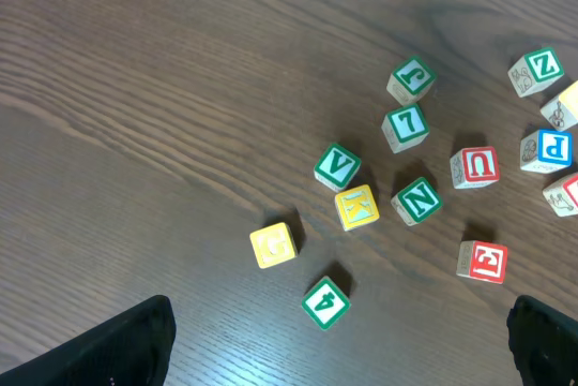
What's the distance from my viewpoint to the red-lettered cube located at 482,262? Roughly 0.283 meters.
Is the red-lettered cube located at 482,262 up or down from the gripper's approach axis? In the gripper's own frame, the vertical direction toward the red-lettered cube located at 482,262 is down.
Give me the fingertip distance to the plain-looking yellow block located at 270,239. The gap is 0.194 meters.
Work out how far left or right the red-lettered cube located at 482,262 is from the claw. Maybe 0.118 meters to the right.
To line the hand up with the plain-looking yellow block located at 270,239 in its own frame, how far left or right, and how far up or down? Move the gripper 0.055 meters to the left and 0.085 meters down.
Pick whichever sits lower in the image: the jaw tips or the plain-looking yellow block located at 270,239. The jaw tips are lower in the image.
